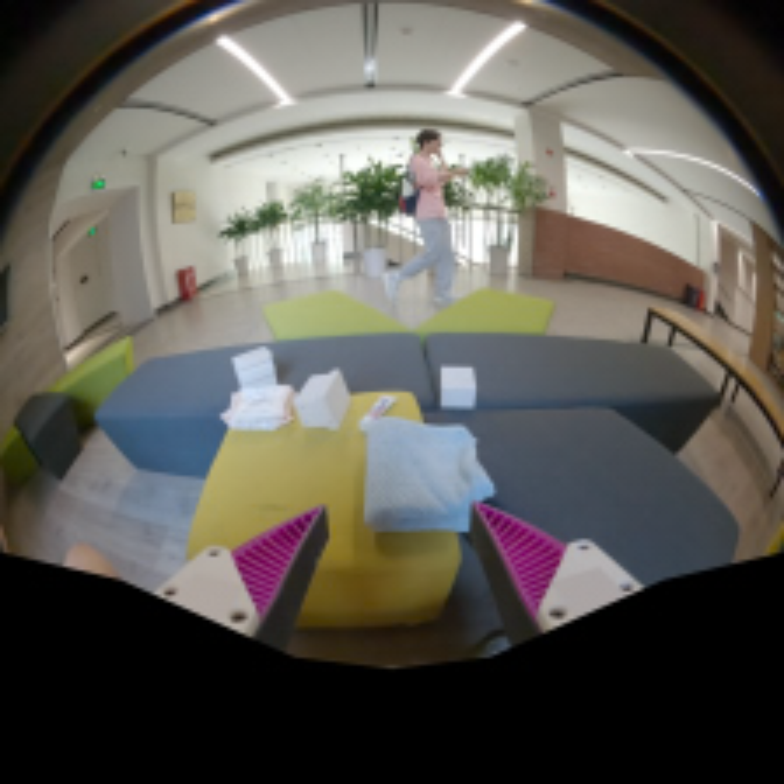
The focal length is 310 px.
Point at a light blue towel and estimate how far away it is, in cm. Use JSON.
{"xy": [421, 477], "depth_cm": 44.4}
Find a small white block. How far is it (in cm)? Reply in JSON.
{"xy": [460, 386], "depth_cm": 69.7}
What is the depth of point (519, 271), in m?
4.474
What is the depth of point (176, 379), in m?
0.930
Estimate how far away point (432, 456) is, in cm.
47.6
